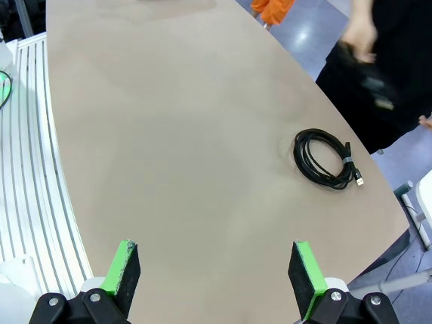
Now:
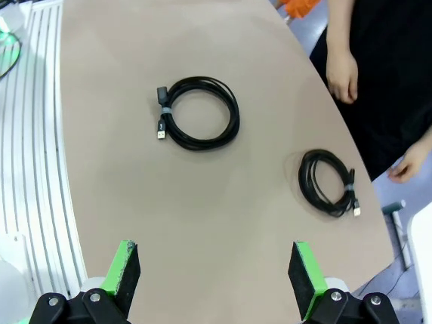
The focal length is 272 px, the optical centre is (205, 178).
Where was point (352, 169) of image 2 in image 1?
[347, 142]
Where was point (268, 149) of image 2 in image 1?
[260, 136]
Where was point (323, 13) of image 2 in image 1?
[299, 16]
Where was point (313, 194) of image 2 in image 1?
[311, 170]
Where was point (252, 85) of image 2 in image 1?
[235, 81]
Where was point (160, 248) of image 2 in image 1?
[165, 243]
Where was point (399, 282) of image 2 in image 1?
[422, 262]
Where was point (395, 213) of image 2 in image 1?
[404, 195]
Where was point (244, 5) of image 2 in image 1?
[216, 12]
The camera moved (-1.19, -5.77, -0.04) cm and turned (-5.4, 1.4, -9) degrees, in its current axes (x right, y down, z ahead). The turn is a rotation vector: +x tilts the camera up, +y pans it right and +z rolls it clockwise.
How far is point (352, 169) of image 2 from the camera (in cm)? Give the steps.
In image 1: (347, 142)
Lens distortion: too large to triangulate
Depth by eye: about 52.1 cm
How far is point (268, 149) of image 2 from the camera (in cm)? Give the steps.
In image 1: (260, 136)
Lens distortion: small
Corrected for the turn = (260, 136) rotated by (5.4, -1.4, 9) degrees = (262, 118)
Shift in y = 118 - 149 = -31 px
Pixels from centre = 118 - 178 = -60 px
Depth = (focal length * move down - pixels from centre * move ahead) / shift = (272 * (-5.77) - (-60) * (-0.04)) / (-31) = (-1569.44 - 2.4) / (-31) = -1571.84 / (-31) = 50.7 cm
